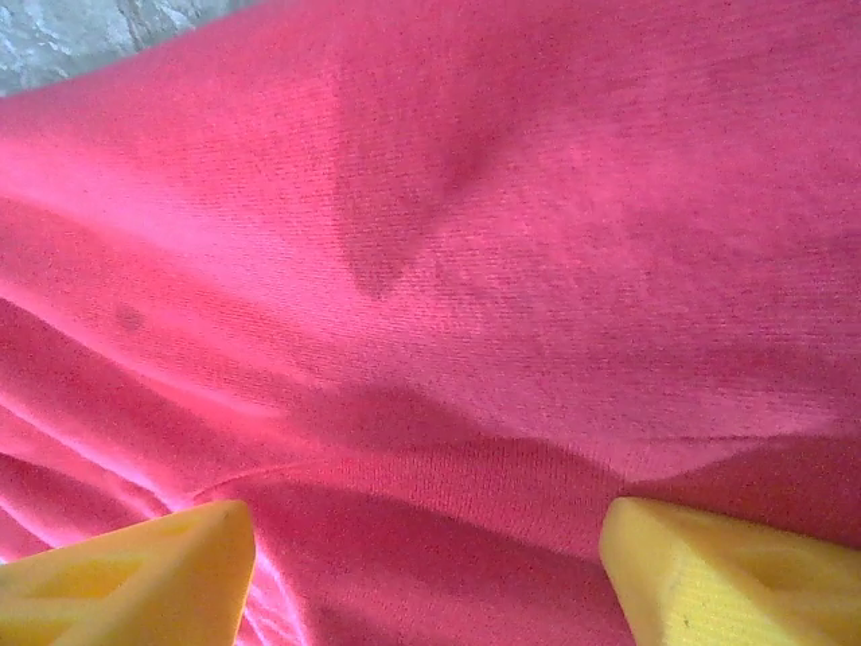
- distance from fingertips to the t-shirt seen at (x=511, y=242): 2.0 inches
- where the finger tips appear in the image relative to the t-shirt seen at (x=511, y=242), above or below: below
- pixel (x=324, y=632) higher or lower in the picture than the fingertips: lower
